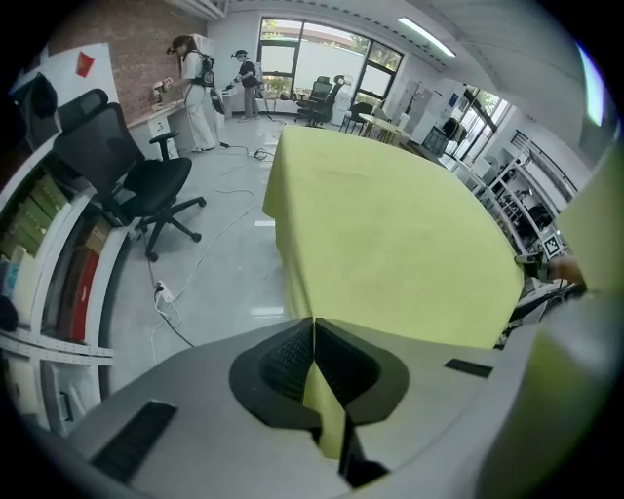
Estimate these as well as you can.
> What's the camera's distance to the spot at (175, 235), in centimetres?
90.7 cm
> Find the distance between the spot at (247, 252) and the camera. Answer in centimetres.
95.2 cm
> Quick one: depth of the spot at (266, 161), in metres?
1.576 m
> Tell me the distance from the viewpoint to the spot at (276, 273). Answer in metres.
0.921 m
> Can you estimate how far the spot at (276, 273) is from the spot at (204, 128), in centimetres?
207.9 cm
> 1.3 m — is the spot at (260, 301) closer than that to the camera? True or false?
True
